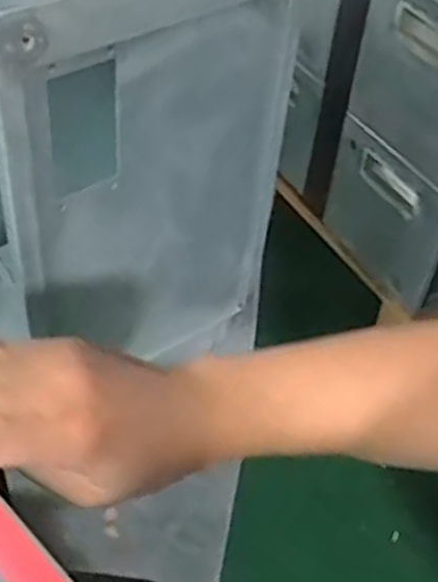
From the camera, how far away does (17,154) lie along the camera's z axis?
2.021 ft

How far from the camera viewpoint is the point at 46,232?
0.694 metres

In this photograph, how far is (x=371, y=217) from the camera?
5.144 ft

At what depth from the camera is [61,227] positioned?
71.0 centimetres

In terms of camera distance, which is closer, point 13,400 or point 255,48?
point 13,400

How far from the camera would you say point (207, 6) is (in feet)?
2.084

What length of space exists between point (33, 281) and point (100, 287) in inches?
3.32

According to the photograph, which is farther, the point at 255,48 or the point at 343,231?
the point at 343,231

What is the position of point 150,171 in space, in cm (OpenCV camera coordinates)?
(-6.5, -11.4, 73.5)

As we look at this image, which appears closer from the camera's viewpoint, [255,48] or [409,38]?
[255,48]

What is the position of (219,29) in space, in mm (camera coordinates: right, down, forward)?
(0, -226, 668)

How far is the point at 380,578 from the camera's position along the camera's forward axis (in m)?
1.360

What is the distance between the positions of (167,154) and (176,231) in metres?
0.100

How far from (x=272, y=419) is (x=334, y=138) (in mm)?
1298

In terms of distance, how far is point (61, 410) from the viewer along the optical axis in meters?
0.307

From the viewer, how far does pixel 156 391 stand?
339 mm

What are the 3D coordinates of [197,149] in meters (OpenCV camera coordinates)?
(-0.021, -0.137, 0.751)

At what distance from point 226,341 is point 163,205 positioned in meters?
0.322

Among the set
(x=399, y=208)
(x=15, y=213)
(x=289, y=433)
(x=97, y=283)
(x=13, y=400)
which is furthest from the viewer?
(x=399, y=208)

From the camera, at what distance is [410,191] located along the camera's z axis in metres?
1.458

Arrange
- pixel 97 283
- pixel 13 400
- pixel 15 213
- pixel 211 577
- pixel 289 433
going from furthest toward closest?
pixel 211 577, pixel 97 283, pixel 15 213, pixel 289 433, pixel 13 400

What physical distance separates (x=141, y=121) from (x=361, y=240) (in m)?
0.995

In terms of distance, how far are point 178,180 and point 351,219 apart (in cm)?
90.4
